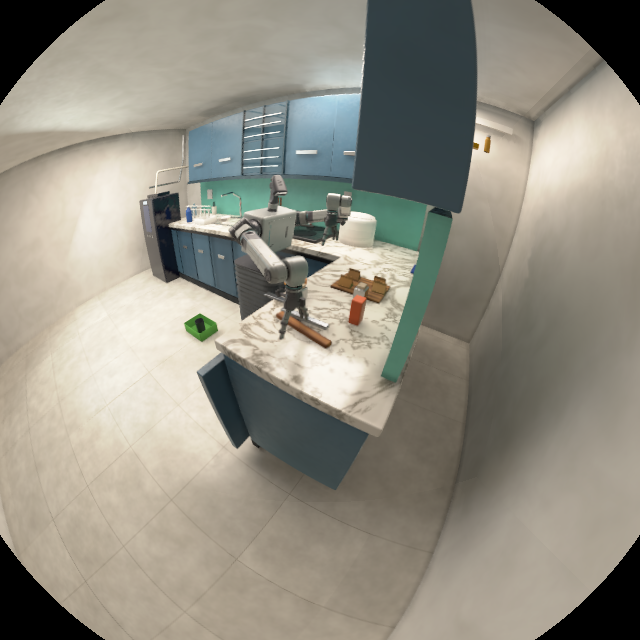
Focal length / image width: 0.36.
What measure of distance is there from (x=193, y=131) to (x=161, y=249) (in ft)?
6.161

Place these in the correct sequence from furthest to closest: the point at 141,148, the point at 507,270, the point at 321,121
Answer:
1. the point at 141,148
2. the point at 507,270
3. the point at 321,121

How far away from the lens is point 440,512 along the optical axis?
0.987 metres

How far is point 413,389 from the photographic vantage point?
187.3 cm

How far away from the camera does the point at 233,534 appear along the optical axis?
2.806 ft

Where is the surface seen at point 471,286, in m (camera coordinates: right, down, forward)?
(1.652, -0.365, 2.145)

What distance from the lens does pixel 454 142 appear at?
0.280 meters

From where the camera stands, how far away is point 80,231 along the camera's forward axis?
6.844ft

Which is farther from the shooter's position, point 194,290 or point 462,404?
point 194,290

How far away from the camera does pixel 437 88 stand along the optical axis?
0.755 feet

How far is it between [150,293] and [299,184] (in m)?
2.668

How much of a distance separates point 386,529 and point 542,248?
81.95 inches

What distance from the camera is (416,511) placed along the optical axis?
101.9 cm

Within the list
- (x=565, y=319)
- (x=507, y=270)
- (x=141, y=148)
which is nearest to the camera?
(x=565, y=319)

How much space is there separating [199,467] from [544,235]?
283.3 cm

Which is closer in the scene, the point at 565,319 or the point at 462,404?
the point at 565,319

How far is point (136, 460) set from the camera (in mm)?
1068

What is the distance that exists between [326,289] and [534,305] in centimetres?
137.5

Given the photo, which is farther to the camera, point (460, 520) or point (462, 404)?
point (462, 404)

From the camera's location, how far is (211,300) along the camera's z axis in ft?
9.218

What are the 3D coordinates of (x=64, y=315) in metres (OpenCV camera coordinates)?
(-4.315, -0.076, 2.198)

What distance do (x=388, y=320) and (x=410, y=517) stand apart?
1.242 meters

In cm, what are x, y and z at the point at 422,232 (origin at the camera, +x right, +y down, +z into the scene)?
(108.2, -92.4, 217.2)
